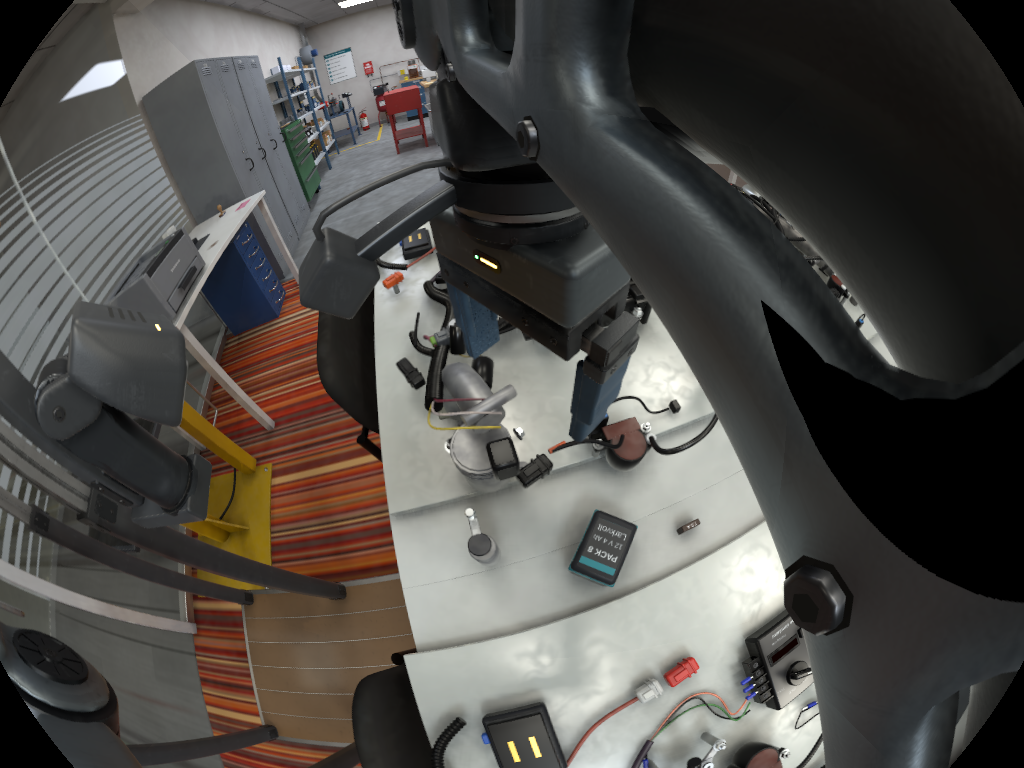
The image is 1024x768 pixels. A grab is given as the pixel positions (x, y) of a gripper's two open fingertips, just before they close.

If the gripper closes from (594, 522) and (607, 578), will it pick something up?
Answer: No

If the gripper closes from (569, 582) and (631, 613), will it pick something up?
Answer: No

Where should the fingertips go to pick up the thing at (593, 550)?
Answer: [[571, 538], [628, 562]]

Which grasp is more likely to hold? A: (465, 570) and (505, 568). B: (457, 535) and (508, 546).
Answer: B

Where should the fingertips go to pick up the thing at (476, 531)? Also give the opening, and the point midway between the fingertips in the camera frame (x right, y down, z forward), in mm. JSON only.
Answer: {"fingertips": [[460, 537], [501, 534]], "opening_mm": 45, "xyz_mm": [-34, 167, 359]}

